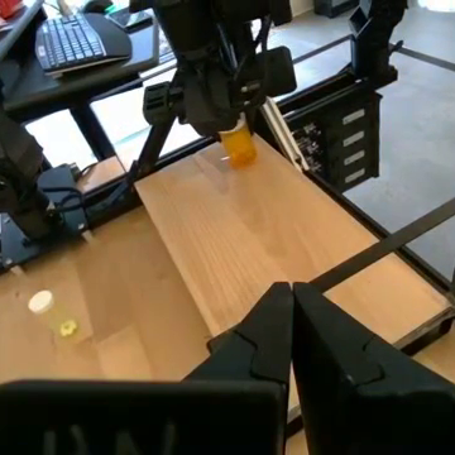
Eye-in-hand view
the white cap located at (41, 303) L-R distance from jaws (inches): left by 9.6
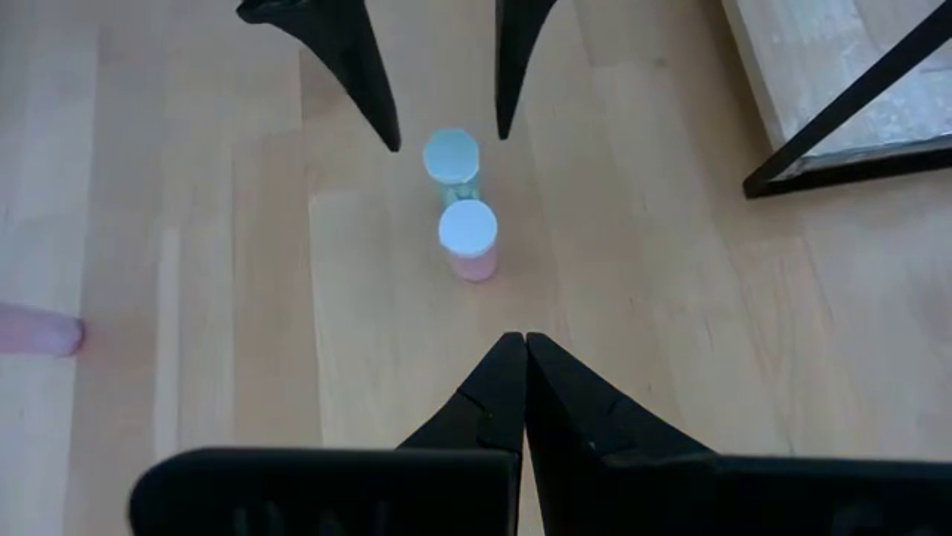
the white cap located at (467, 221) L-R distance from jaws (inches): left by 0.6
